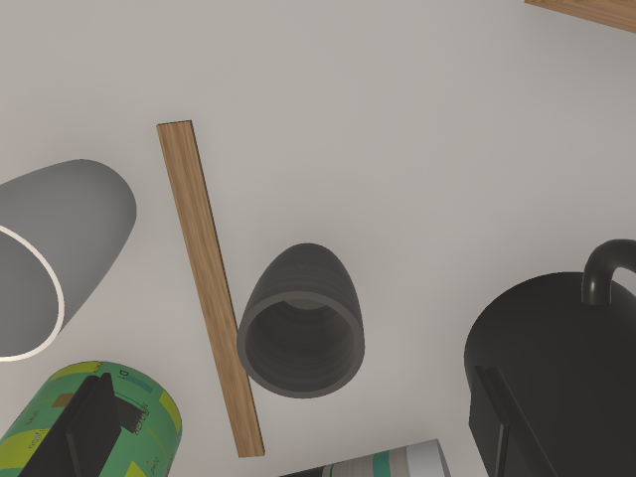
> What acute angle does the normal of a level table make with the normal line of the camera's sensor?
24°
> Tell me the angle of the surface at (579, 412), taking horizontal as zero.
89°
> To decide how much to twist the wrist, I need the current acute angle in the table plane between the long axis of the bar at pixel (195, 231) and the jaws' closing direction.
84°
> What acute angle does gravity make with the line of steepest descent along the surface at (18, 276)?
3°
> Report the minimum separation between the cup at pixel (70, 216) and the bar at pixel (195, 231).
1.7 centimetres
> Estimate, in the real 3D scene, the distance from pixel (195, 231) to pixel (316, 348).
7.1 centimetres
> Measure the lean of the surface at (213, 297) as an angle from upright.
90°
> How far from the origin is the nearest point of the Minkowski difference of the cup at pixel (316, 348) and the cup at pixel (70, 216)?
5.1 centimetres
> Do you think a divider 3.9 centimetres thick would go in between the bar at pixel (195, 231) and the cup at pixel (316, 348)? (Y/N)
N
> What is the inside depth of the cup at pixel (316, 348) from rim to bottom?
4.9 centimetres
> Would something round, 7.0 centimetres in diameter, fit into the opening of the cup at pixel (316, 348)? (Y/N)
N
